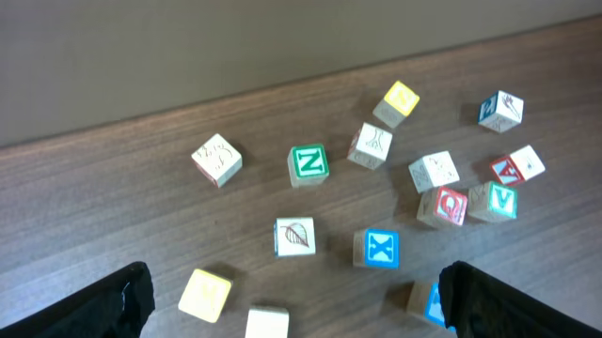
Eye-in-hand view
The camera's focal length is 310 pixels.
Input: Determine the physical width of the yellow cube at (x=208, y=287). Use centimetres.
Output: 3.1 cm
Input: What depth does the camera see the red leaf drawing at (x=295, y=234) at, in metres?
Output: 0.246 m
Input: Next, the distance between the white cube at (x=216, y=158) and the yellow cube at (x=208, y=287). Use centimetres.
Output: 10.2 cm
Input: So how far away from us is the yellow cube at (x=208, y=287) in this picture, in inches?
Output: 8.9 in
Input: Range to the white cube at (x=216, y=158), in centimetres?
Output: 25.6 cm
